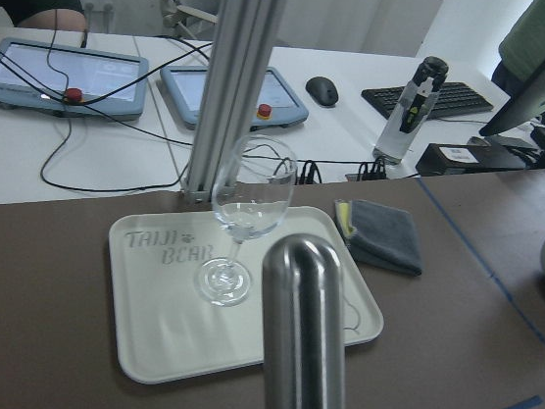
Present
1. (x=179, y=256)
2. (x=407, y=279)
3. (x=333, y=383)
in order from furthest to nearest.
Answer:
(x=407, y=279) > (x=179, y=256) > (x=333, y=383)

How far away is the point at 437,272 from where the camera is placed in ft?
2.184

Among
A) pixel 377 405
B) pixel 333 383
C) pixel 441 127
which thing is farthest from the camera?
pixel 441 127

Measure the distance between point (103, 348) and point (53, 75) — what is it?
2.209 feet

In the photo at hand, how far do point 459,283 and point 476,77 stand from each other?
3.761 ft

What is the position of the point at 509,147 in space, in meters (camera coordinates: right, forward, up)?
(0.607, 1.168, 0.146)

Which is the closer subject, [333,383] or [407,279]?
[333,383]

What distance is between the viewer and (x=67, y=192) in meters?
0.741

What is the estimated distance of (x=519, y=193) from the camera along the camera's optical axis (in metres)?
0.888

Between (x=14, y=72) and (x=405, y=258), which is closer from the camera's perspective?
(x=405, y=258)

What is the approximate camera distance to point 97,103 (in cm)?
88.8

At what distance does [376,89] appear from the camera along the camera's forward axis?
1.268 meters

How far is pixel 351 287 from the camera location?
0.597 m

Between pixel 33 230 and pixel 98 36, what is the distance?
736 millimetres

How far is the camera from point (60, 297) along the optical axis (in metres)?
0.483

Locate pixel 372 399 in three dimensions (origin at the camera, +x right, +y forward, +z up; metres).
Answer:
(0.109, 0.492, -0.211)

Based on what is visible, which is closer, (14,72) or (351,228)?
(351,228)

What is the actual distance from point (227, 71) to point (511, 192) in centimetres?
64.7

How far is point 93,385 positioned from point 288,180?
0.875 feet

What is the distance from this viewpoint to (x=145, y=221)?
0.582m

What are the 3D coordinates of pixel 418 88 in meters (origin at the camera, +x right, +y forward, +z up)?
(0.291, 0.914, 0.232)

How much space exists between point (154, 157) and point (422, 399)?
1.990 feet

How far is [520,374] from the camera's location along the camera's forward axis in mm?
568
